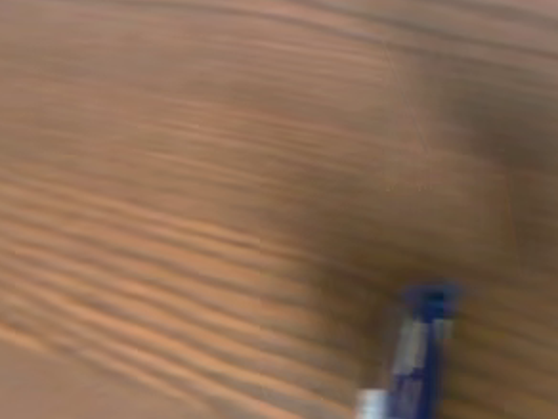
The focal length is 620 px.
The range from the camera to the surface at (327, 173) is 292 mm.
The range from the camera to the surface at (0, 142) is 335 mm.
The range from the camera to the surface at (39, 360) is 279 mm.
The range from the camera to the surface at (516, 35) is 305 mm.
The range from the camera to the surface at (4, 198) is 320 mm.
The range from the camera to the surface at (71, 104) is 337 mm.
